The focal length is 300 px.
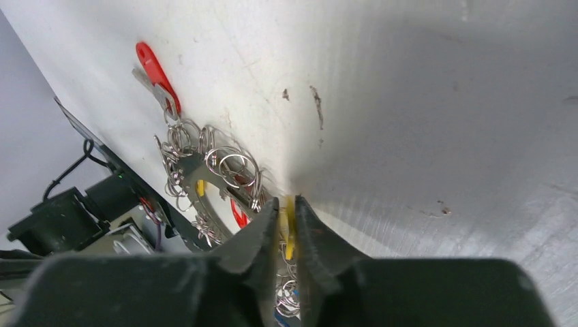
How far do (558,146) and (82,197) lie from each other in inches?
20.37

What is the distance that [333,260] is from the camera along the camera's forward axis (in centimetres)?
7.1

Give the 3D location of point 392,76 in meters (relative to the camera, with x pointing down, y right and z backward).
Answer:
(-0.026, 0.030, -0.084)

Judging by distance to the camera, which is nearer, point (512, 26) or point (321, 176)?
point (512, 26)

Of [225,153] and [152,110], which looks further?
[152,110]

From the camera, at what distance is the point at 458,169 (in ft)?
0.282

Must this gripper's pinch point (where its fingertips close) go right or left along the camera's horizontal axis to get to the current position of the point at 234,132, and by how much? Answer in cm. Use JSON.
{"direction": "left", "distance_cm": 3.0}

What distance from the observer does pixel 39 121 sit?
61.5cm

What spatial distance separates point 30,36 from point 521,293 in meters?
0.588

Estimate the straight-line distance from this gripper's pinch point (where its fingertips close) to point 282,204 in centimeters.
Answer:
2.1

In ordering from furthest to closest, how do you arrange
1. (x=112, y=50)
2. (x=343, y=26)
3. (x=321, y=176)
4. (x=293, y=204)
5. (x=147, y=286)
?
(x=112, y=50) → (x=293, y=204) → (x=321, y=176) → (x=343, y=26) → (x=147, y=286)

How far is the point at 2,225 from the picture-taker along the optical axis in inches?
25.05

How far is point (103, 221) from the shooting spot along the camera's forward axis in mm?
445

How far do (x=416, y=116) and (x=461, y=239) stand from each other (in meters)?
0.047

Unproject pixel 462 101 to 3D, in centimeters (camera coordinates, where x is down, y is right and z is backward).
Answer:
(-1.7, 4.4, -7.5)

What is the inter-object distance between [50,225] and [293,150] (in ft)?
1.362

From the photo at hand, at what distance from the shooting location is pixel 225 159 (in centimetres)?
18.4

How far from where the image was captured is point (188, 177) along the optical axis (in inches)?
9.35

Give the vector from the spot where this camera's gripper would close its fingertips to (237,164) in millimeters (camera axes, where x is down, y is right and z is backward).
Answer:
(-19, -30, -30)

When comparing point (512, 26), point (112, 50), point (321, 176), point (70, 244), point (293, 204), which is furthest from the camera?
point (70, 244)

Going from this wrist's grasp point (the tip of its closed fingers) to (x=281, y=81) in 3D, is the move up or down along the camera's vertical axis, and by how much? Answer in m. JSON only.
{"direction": "up", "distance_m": 0.051}

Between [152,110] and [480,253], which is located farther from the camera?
[152,110]

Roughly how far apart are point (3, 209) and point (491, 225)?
868mm

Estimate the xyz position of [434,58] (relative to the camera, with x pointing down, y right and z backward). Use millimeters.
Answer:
(-27, 37, -74)

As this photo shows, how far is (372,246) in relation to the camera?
13.6 cm

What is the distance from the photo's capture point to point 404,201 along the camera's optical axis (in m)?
0.107
